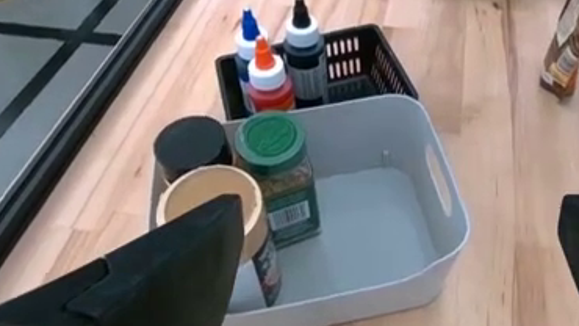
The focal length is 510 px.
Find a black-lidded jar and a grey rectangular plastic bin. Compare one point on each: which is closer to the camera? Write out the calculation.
Black-lidded jar: at (190, 144), depth ≈ 30.6 cm
Grey rectangular plastic bin: at (363, 271), depth ≈ 37.2 cm
Compare the depths: 30.6 < 37.2
Answer: black-lidded jar
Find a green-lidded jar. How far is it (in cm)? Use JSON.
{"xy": [273, 159], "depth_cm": 30.8}
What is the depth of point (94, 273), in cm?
7.0
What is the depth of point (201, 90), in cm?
50.6
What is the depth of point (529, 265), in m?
0.373
